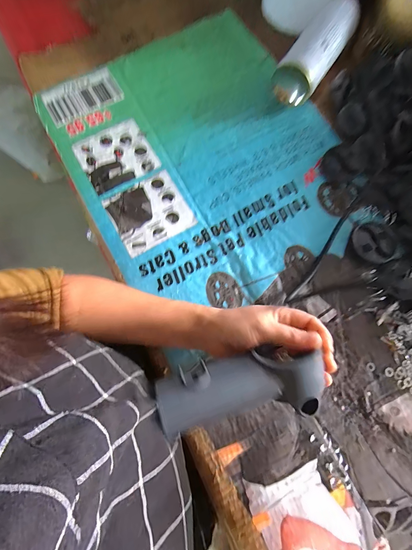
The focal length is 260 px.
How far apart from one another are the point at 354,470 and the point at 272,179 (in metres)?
0.38

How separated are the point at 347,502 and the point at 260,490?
0.321ft

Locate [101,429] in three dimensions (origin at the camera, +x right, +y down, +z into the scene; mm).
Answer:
(-60, 88, 158)

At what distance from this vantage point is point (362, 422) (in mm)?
326

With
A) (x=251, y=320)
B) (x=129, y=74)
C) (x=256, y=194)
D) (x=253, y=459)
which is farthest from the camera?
(x=129, y=74)

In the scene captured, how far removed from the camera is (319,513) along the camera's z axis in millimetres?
305

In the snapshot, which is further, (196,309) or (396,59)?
(396,59)

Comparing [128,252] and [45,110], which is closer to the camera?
[128,252]

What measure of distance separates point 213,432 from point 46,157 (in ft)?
3.73

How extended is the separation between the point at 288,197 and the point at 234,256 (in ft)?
0.39

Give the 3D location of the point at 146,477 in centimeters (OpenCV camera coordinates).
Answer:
(-4.1, 13.8, 19.0)

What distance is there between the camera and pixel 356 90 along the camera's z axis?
398 millimetres

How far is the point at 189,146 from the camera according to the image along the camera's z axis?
1.310 ft

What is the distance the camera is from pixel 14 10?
559mm

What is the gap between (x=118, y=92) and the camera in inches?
16.12

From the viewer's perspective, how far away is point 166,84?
16.47 inches

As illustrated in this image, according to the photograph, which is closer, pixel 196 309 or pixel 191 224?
pixel 196 309

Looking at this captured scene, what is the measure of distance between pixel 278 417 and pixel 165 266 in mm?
231

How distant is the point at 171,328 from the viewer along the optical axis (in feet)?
0.95

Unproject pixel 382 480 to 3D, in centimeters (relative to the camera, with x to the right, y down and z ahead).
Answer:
(20.2, 23.3, 31.5)

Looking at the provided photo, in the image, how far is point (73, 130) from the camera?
39.8 cm

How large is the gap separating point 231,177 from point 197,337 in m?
0.24

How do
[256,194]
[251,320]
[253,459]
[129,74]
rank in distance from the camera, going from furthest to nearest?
[129,74]
[256,194]
[253,459]
[251,320]
